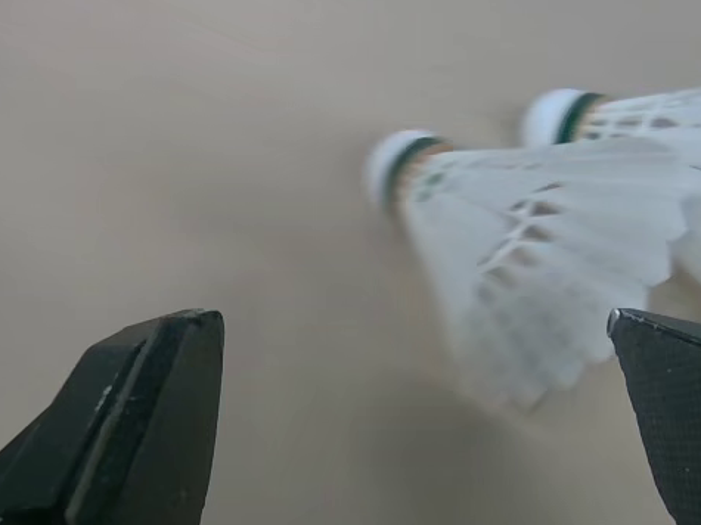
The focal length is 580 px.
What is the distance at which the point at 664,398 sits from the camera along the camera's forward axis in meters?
0.08

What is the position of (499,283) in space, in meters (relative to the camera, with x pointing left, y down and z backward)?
(-0.035, 0.005, -0.135)

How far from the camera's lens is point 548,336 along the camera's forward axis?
123 mm

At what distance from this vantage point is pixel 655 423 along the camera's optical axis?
86mm

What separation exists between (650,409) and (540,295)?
0.04 m

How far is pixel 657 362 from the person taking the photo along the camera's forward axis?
86mm

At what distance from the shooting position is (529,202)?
144 mm

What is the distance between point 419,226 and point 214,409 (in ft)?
0.26

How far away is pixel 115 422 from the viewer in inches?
2.42

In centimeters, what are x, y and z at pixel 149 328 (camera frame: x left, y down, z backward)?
(2.8, 0.9, -7.9)

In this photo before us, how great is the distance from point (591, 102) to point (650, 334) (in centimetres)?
12.9

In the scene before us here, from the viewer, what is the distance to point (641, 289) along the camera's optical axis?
125mm

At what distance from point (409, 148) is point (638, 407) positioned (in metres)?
0.11

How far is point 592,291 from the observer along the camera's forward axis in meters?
0.13

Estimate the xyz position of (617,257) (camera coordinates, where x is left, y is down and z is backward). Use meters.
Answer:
(-0.061, -0.001, -0.130)

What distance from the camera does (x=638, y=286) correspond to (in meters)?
0.12

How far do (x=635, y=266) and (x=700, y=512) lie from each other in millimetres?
66
